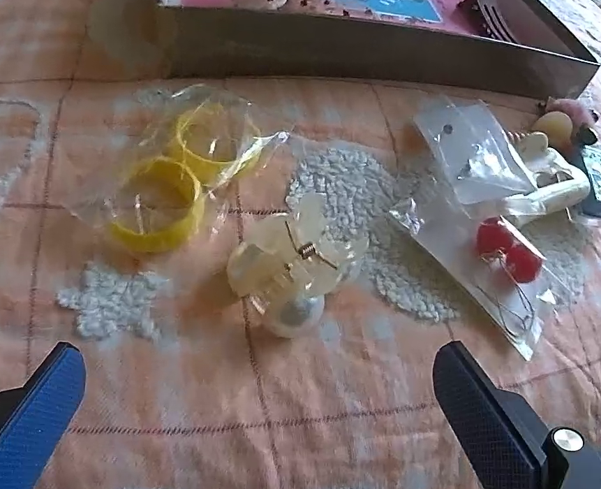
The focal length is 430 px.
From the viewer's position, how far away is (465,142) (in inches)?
7.44

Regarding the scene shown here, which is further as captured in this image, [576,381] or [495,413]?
[576,381]

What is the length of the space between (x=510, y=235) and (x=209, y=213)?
12.4 cm

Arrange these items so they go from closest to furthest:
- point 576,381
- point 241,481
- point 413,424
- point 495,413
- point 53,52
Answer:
1. point 495,413
2. point 241,481
3. point 413,424
4. point 576,381
5. point 53,52

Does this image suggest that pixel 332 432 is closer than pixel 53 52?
Yes

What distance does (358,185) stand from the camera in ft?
0.595

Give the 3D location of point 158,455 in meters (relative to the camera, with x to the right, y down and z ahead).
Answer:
(-0.042, 0.066, 0.117)

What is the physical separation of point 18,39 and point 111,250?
0.512ft

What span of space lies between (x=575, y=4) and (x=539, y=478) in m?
0.647

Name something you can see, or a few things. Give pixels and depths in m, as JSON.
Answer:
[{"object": "dark tray", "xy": [362, 54], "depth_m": 0.201}]

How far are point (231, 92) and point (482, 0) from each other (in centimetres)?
23.6

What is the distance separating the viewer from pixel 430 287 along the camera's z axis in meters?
0.166

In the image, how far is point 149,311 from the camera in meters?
0.137

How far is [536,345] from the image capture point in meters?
0.166

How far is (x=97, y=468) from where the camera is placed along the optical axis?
0.109 m

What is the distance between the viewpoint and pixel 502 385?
0.503 ft

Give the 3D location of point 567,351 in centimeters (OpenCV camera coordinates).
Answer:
(12.6, 5.0, 16.9)

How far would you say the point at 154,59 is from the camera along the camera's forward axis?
192 mm
